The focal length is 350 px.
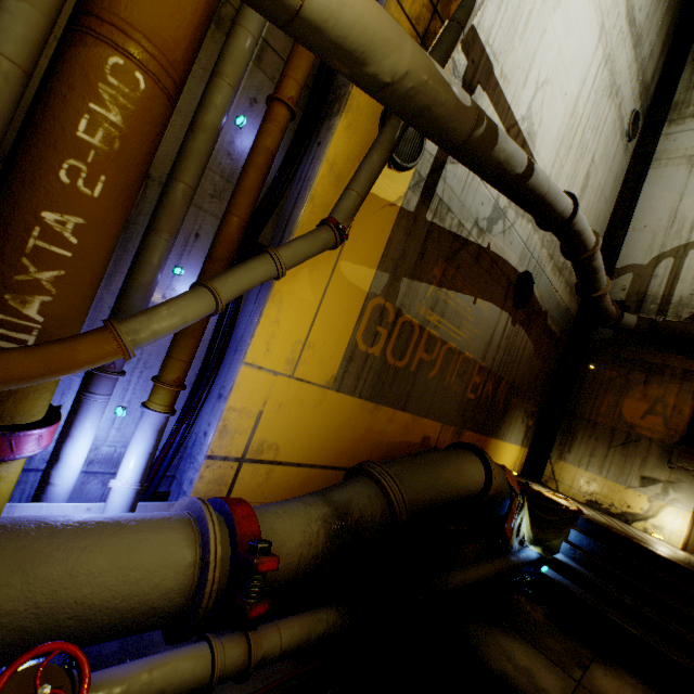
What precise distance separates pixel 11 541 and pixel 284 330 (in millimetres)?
2654

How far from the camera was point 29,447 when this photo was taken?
250 centimetres

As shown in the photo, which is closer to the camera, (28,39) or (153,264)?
(28,39)

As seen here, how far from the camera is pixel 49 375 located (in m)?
2.17

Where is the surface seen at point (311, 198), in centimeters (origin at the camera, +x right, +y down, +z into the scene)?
(-39, -163, 382)

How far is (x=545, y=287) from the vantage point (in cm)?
841

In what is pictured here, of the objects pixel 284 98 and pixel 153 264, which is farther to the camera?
pixel 284 98

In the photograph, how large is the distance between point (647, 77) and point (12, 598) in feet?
52.5

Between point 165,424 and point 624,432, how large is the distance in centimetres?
1047

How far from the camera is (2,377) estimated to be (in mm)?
2006

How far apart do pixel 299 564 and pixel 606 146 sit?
11.8m

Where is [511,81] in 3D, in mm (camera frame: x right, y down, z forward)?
(2724, -4396, 5754)

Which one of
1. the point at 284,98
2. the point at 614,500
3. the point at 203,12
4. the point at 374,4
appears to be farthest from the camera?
the point at 614,500

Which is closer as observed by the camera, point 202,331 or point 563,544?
point 202,331

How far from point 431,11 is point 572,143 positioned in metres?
5.17

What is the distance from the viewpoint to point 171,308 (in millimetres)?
2615

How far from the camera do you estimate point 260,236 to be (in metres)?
4.01

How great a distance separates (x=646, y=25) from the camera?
358 inches

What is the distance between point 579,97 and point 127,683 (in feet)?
36.2

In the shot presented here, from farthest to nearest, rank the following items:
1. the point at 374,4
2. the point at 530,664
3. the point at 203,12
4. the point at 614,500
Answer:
the point at 614,500
the point at 530,664
the point at 203,12
the point at 374,4

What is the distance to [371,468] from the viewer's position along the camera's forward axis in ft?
13.3

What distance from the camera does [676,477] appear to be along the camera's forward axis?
7.97 m

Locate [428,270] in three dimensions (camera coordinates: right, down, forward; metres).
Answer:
(1.27, -1.19, 5.39)
